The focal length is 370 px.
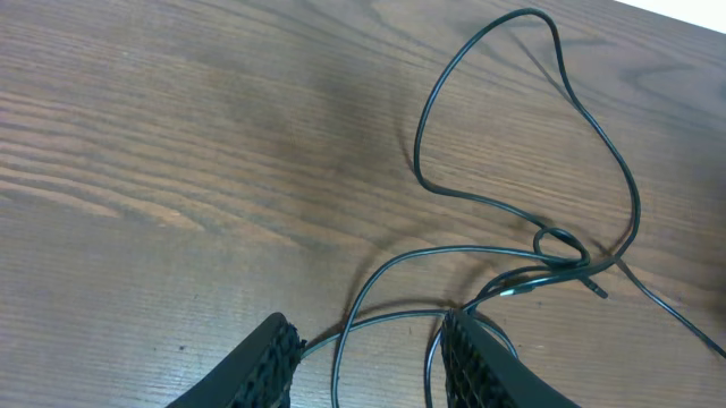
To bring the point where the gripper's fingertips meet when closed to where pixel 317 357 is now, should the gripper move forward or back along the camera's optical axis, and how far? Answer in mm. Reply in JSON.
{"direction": "forward", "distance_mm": 180}

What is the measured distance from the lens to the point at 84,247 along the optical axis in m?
0.26

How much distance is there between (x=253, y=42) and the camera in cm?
32.7

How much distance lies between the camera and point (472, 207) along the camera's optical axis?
0.33 meters

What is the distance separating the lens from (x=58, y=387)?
239mm

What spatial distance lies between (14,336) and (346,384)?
225 mm

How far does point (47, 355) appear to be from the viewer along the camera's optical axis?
0.793 ft

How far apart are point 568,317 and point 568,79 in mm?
247

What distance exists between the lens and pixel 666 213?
0.38 meters

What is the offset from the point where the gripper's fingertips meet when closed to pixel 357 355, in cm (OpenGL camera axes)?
(-0.6, -8.2, -18.7)

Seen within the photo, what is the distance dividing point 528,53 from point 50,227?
0.45 m

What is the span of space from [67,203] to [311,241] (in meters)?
0.18

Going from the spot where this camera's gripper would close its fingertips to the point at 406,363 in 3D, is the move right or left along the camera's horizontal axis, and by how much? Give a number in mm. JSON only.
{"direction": "right", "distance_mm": 32}

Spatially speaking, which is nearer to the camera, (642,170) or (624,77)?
(642,170)

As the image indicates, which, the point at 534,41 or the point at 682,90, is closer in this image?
the point at 534,41

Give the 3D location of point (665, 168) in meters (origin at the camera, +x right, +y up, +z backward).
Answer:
(0.321, 0.039, -0.391)

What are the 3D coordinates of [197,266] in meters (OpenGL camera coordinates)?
(-0.126, -0.046, -0.274)

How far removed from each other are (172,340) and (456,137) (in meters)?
0.29

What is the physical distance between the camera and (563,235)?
34.4 centimetres

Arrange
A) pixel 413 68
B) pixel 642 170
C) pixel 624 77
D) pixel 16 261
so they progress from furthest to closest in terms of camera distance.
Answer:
pixel 624 77 > pixel 642 170 > pixel 413 68 > pixel 16 261

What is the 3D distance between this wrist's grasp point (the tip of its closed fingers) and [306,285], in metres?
0.20

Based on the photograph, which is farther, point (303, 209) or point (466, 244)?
point (466, 244)

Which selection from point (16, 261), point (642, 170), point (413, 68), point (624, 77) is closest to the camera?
point (16, 261)

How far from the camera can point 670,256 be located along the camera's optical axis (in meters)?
0.36

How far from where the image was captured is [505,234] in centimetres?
33.2

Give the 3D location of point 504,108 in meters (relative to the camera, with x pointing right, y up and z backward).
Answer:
(0.137, 0.096, -0.366)

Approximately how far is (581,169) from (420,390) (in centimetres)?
26.4
